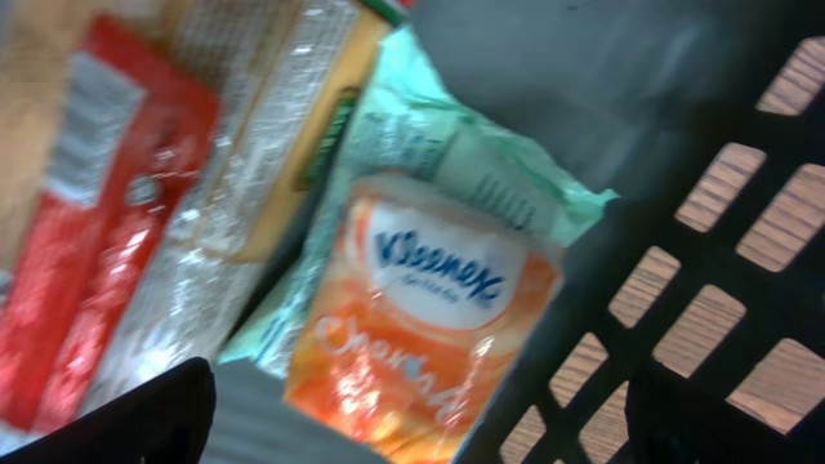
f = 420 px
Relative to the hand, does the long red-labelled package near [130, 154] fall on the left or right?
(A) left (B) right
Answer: A
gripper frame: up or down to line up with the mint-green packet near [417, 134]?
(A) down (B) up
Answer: B
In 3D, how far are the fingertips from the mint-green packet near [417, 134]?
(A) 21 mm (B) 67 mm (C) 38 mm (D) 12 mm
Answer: B
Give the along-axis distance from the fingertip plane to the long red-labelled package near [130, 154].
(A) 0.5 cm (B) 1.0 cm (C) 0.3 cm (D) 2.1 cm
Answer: D
